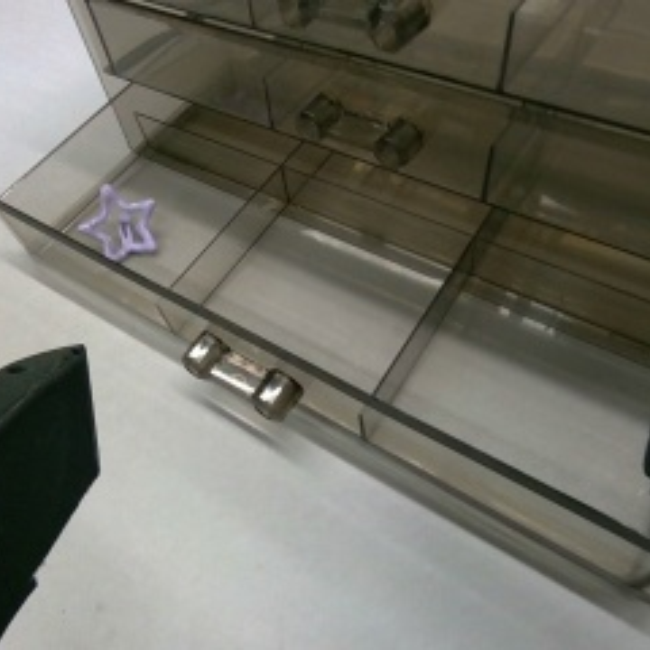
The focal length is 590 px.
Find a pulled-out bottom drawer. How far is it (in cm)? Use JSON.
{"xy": [266, 242], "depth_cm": 21.1}
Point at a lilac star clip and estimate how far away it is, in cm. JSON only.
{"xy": [142, 234], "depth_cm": 21.8}
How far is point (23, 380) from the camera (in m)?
0.08
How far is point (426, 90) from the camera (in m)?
0.14
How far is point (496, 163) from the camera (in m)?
0.15
